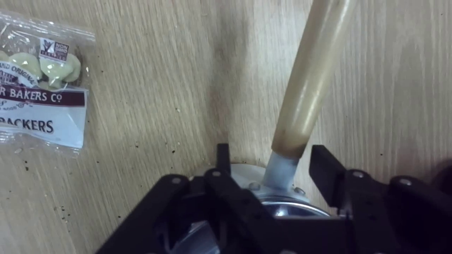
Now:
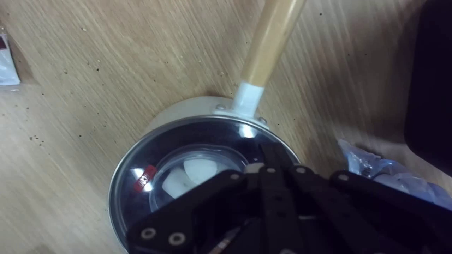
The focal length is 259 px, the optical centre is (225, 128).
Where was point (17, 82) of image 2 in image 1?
[79, 144]
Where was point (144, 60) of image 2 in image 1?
hidden
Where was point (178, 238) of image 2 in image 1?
on the gripper
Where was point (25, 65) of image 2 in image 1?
[93, 126]
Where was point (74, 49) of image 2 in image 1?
[158, 125]
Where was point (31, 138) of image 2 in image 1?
[55, 208]
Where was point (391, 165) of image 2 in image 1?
out of view
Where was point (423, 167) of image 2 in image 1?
out of view
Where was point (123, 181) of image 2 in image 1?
out of view
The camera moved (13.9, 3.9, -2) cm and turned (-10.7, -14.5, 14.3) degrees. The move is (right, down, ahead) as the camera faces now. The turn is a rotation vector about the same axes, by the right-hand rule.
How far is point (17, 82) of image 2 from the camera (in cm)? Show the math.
Same point in image 1: (79, 144)
Lens distortion: small
Corrected for the turn = (79, 144) rotated by (10.7, 14.5, -14.3) degrees = (158, 121)
Parallax in x = 158 − 17 = 141 px
Pixels from centre = 158 − 225 = -67 px
Depth = (focal length × move right − pixels from centre × move ahead) ÷ parallax = (259 × 13.9 − (-67) × (-2)) ÷ 141 = (3600.1 − 134) ÷ 141 = 3466.1 ÷ 141 = 24.6 cm
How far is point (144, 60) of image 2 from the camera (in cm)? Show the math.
Same point in image 1: hidden, so can't triangulate
Estimated depth ≈ 25.4 cm
